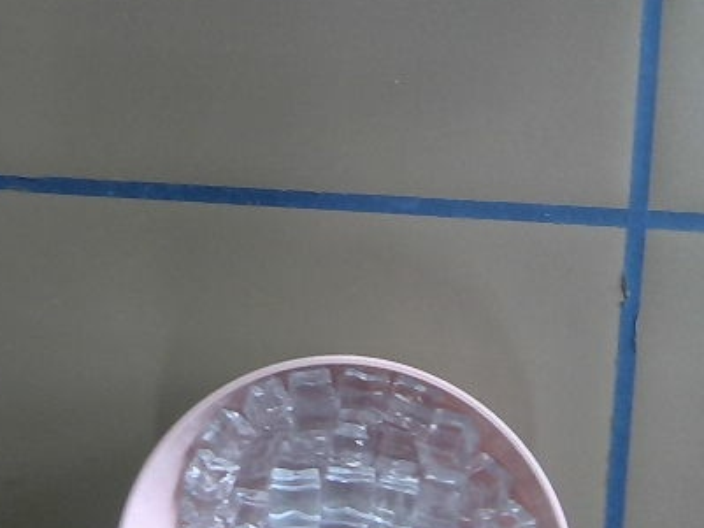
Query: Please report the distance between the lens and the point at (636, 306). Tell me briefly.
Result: Somewhere near 445 millimeters.
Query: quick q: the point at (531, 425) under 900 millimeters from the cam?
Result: Yes.
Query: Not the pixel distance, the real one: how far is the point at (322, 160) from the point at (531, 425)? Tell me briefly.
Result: The distance is about 184 millimeters.
